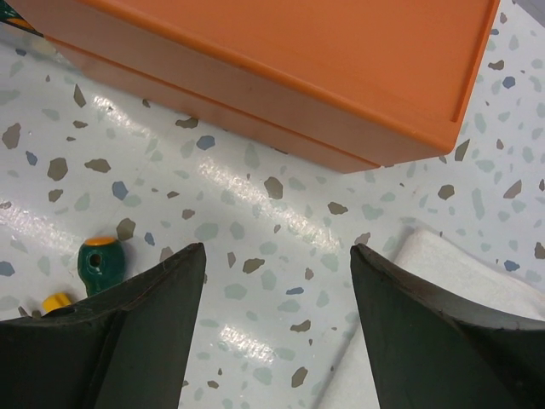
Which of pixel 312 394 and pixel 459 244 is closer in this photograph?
pixel 312 394

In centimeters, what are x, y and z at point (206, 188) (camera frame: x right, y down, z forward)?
(-6.3, -1.8, 28.9)

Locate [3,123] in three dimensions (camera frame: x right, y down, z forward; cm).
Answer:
(-21.5, -6.8, 25.9)

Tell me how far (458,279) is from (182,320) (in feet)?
0.95

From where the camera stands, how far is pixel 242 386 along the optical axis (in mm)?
299

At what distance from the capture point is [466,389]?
6.1 centimetres

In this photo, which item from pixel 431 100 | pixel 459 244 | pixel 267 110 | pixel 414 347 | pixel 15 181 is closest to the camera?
pixel 414 347

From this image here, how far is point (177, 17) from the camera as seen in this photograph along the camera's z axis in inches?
5.54

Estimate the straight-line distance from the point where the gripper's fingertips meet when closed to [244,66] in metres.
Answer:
0.08

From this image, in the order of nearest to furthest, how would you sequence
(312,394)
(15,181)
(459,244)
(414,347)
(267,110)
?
(414,347)
(267,110)
(15,181)
(312,394)
(459,244)

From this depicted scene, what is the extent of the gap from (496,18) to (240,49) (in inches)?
13.15

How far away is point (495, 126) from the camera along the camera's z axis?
1.124ft

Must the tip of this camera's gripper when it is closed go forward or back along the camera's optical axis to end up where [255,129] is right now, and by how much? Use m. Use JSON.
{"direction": "forward", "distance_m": 0.103}

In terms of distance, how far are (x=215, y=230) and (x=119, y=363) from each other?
22.2 centimetres

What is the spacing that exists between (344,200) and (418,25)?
171 millimetres

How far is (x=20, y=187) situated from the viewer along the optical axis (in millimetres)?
262

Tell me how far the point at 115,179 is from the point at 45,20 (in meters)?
0.13

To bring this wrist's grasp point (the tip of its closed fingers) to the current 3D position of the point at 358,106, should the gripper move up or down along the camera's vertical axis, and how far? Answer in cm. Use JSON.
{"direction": "up", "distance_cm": 6.6}

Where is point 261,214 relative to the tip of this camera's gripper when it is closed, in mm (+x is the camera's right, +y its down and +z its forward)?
(-14, -14, 149)

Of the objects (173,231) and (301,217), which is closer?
(173,231)

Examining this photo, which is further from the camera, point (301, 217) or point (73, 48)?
point (301, 217)

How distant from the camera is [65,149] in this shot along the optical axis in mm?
267

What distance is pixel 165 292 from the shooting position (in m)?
0.10

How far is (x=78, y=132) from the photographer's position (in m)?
0.27

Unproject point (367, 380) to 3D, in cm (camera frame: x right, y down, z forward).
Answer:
(8.0, 15.5, 30.3)

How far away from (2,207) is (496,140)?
0.46 meters

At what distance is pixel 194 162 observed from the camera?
0.29 meters
